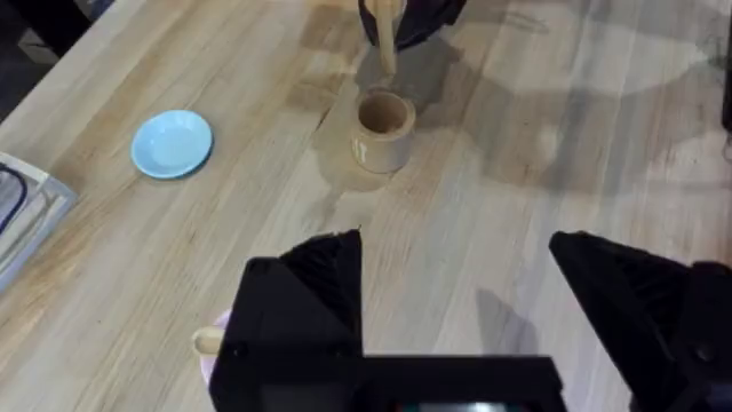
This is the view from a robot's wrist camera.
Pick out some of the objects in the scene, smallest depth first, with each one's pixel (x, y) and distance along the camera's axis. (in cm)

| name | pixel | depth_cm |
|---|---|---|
| pink plate | [207, 363] | 32.4 |
| wooden spoon | [206, 341] | 32.8 |
| wooden cup | [382, 136] | 35.6 |
| light blue plate | [173, 143] | 42.2 |

